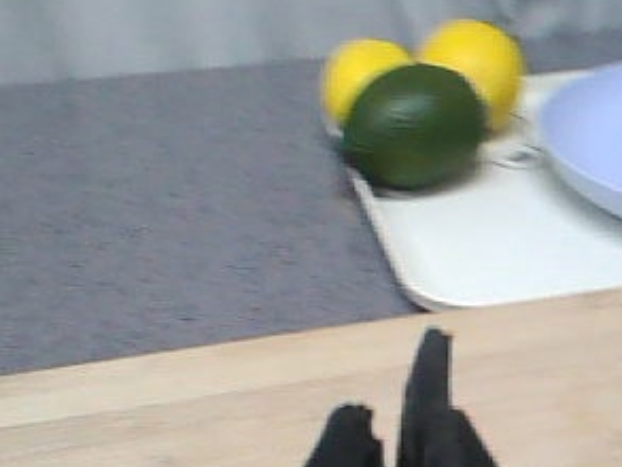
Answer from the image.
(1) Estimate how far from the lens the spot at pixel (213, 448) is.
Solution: 0.374 m
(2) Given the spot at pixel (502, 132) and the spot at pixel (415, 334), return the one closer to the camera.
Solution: the spot at pixel (415, 334)
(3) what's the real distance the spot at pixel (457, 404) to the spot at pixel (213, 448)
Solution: 0.091 m
